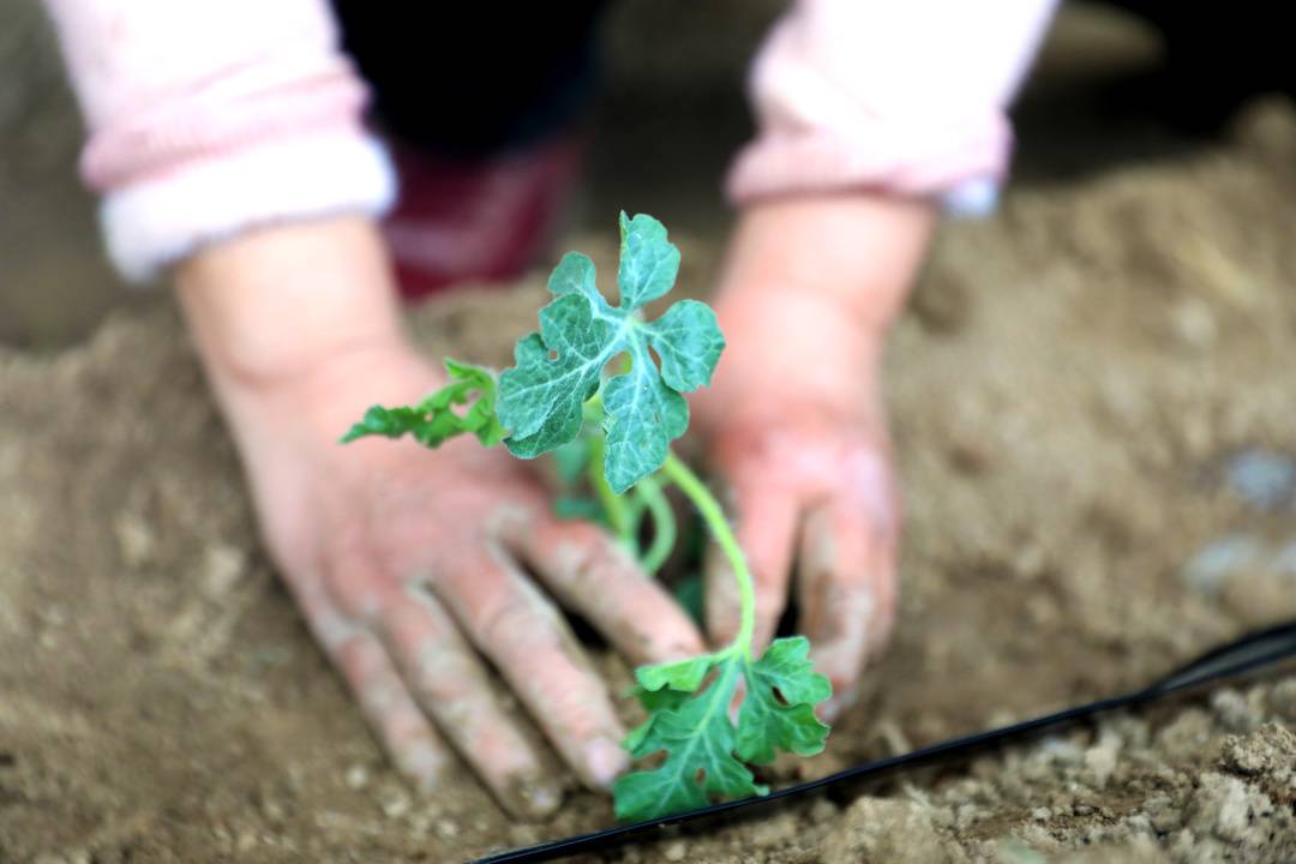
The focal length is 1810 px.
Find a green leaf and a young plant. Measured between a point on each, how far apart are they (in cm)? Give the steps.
Green leaf: pixel (597, 346), depth ~ 43.2 cm
Young plant: pixel (628, 478), depth ~ 42.3 cm
Offset in the image plane ~ 3.2 cm
Depth offset = 43.2 - 42.3 = 0.9 cm
Distance = sqrt(offset in the image plane**2 + depth offset**2) = sqrt(3.2**2 + 0.9**2) = 3.3 cm
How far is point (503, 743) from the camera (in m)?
0.50
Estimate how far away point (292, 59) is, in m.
0.57
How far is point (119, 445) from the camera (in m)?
0.62
